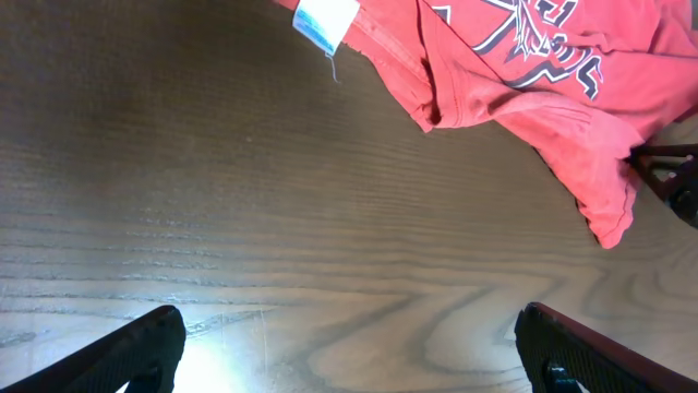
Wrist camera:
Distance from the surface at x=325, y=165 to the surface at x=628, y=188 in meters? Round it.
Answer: It comes to 0.37 m.
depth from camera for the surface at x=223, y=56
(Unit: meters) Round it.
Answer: 0.19 m or so.
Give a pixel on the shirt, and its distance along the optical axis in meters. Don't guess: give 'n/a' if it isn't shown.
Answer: x=522, y=66, 0.31 m
